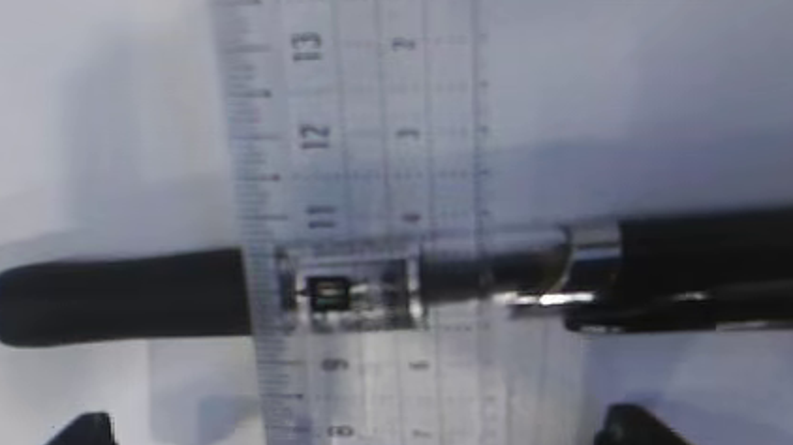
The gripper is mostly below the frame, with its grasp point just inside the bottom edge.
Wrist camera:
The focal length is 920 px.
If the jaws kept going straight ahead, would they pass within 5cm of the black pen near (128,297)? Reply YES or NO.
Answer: YES
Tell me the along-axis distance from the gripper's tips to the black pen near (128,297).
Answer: 0.007m
